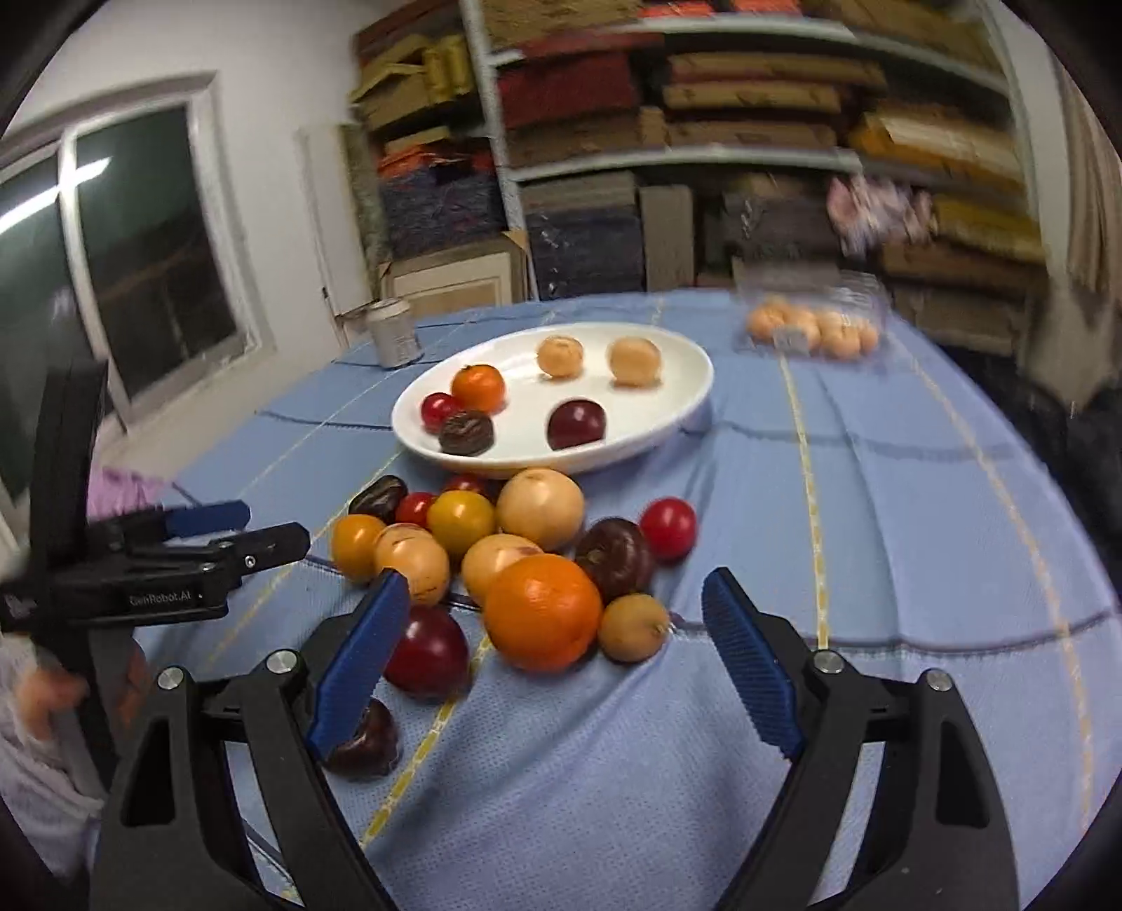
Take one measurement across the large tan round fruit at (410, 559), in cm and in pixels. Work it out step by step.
Actual size ~ 4.1 cm
Edges: (381, 533), (446, 590)
Apparent size = sqrt((446 - 381)**2 + (590 - 533)**2) = 86 px
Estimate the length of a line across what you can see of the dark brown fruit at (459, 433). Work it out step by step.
Actual size ~ 3.8 cm
Edges: (440, 433), (493, 433)
Apparent size = 493 - 440 = 53 px
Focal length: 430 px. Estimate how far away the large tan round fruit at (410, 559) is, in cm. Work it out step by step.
Depth = focal length * actual size / apparent size = 430 * 4.1 / 86 = 20.5 cm
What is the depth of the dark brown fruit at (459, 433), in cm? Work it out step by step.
Depth = focal length * actual size / apparent size = 430 * 3.8 / 53 = 30.8 cm
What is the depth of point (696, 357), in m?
0.332
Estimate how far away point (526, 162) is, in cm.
117.7
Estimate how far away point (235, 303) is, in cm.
112.1
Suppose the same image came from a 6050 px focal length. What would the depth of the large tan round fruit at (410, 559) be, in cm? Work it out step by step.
Depth = focal length * actual size / apparent size = 6050 * 4.1 / 86 = 288.4 cm
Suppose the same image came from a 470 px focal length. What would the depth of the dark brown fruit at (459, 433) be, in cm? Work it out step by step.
Depth = focal length * actual size / apparent size = 470 * 3.8 / 53 = 33.7 cm
